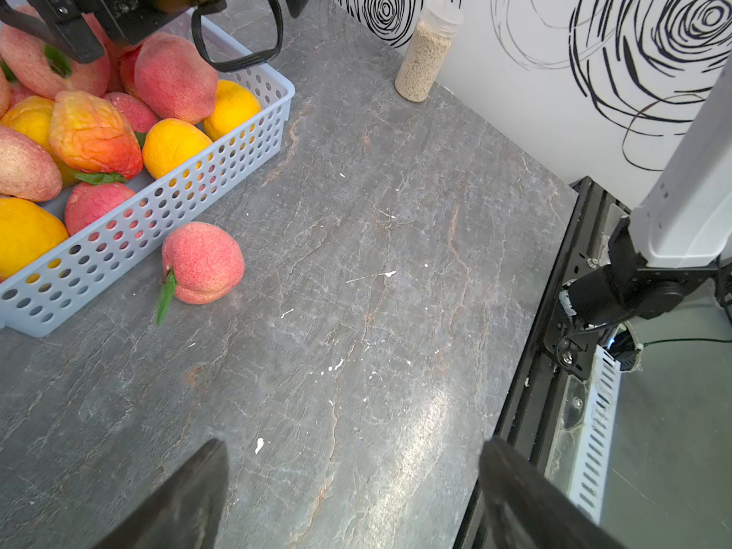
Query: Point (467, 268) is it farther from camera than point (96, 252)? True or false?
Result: true
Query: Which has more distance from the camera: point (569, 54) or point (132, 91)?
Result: point (569, 54)
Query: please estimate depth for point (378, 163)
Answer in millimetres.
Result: 464
